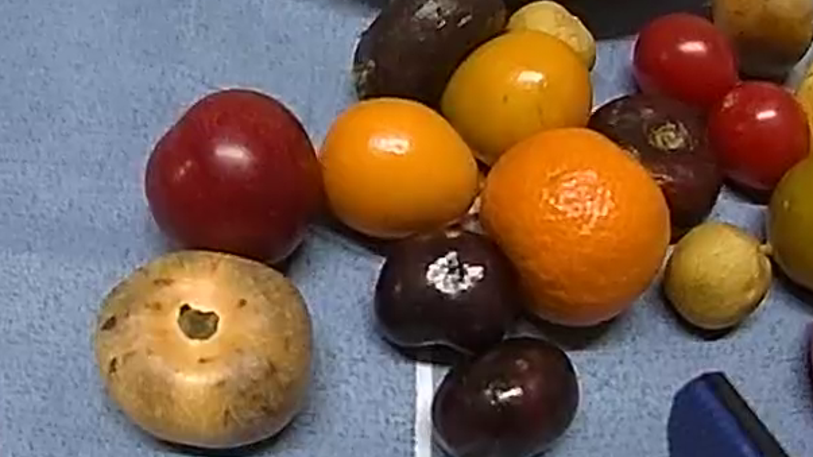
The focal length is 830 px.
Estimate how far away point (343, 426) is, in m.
0.177
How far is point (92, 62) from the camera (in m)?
0.251
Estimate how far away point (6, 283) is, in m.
0.198
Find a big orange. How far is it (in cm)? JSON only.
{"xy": [577, 215], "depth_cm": 16.9}
